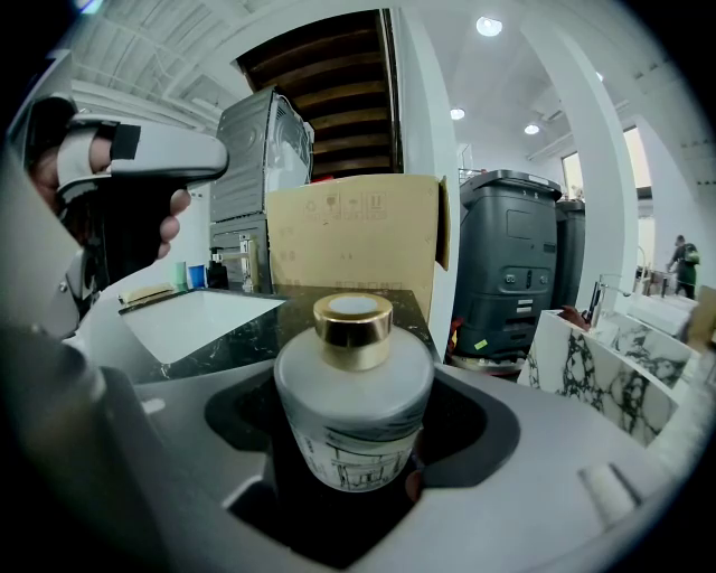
Locate a frosted white bottle and estimate the distance from the camera (cm).
column 352, row 381, 6.7 centimetres
